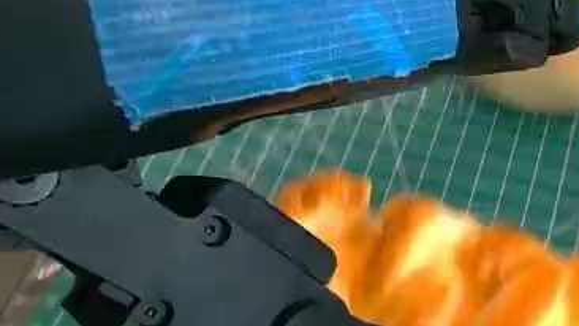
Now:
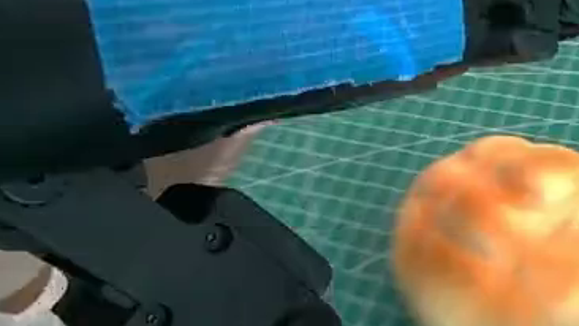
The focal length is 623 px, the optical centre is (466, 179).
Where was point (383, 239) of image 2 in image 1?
out of view
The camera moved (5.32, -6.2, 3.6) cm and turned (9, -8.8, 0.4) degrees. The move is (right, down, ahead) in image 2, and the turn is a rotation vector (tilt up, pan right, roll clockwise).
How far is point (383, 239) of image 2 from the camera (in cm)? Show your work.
Same point in image 1: out of view, so can't triangulate
Depth ~ 23.2 cm
